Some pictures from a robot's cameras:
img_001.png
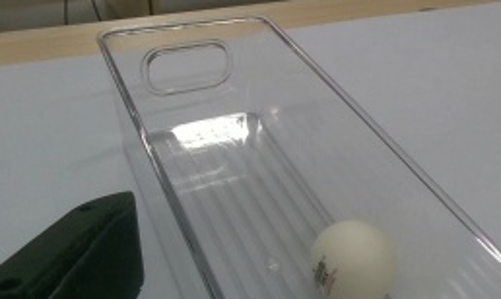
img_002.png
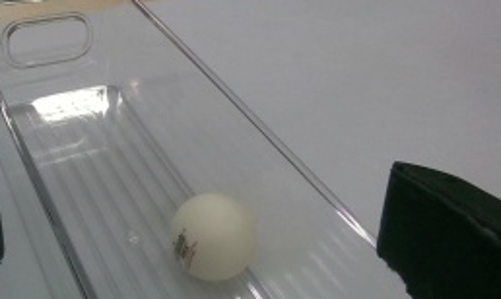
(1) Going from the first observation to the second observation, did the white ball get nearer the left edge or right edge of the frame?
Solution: Left edge.
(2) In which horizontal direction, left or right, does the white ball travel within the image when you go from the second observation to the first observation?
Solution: Right.
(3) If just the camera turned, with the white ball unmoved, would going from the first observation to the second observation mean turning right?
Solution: Yes.
